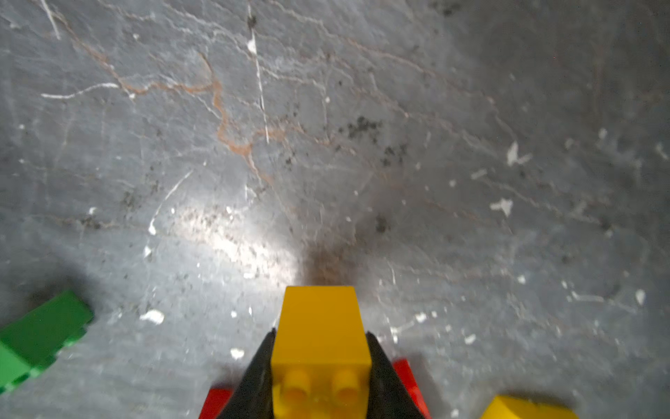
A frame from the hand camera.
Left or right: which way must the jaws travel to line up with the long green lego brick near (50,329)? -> left
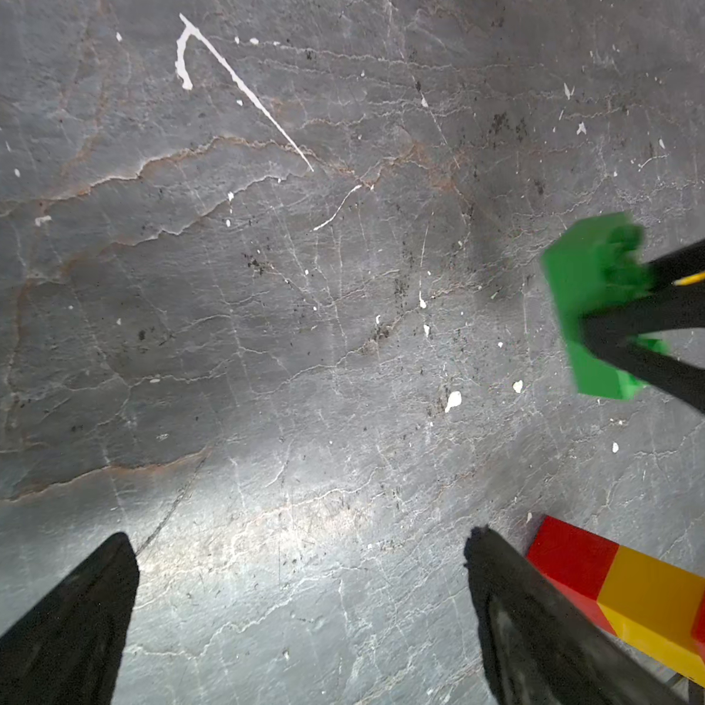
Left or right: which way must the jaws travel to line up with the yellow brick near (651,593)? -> right
